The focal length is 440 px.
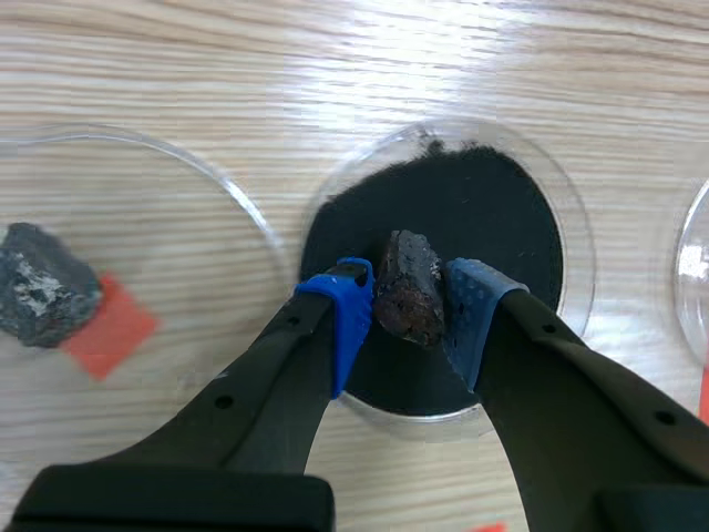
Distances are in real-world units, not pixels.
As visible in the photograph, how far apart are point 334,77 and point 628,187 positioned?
113mm

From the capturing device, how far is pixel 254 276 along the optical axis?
0.124 metres

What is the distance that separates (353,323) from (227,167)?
0.058 meters

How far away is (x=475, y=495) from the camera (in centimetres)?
15.3

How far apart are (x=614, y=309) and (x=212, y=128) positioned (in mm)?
151

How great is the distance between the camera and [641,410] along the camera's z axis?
75 millimetres

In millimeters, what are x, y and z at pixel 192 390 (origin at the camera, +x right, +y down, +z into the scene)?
(-47, 33, 122)

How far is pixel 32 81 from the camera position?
10.5cm

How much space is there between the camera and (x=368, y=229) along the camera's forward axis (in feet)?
0.432

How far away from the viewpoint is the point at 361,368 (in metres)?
0.134

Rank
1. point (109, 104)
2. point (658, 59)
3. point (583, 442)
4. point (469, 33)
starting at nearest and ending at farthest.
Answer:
point (583, 442) → point (109, 104) → point (469, 33) → point (658, 59)

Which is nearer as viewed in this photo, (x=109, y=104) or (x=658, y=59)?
(x=109, y=104)

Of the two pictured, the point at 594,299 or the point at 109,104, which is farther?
the point at 594,299

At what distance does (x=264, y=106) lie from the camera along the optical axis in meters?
0.121

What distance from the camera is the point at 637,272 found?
0.162 metres

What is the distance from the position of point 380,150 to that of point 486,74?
0.044 meters

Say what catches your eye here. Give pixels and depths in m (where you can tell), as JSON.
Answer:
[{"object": "mineral", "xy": [409, 292], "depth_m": 0.137}, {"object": "clear dish", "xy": [578, 261]}, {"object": "iron filings", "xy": [487, 210], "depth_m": 0.142}]

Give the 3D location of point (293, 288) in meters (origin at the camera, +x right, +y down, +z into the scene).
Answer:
(-0.019, 0.004, 0.128)
